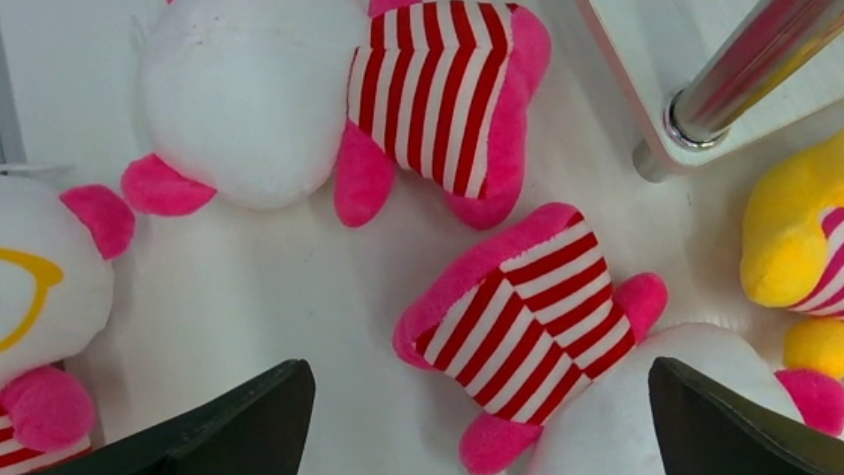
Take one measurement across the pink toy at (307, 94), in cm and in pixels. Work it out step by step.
True size ≈ 17.0 cm
Edge pixels: (142, 68), (525, 129)
Size in pixels = √((525 - 142)² + (129 - 68)²) = 388 px
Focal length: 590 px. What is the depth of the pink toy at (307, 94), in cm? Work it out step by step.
Depth = focal length × true size / size in pixels = 590 × 17.0 / 388 = 25.9 cm
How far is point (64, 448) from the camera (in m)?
0.255
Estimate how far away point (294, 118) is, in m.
0.252
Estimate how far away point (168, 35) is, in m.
0.252
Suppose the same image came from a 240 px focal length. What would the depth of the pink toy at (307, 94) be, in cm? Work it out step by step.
Depth = focal length × true size / size in pixels = 240 × 17.0 / 388 = 10.5 cm
